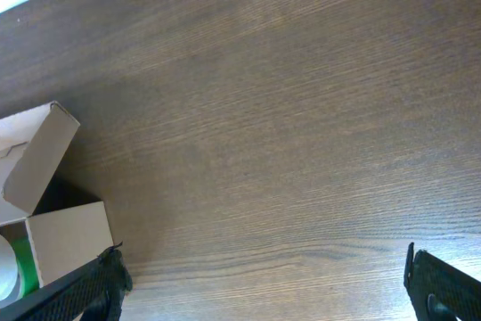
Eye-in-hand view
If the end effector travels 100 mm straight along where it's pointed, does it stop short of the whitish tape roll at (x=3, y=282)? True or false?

true

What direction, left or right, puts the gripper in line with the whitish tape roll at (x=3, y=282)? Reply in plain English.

Relative to my fingers, the whitish tape roll at (x=3, y=282) is on my left.

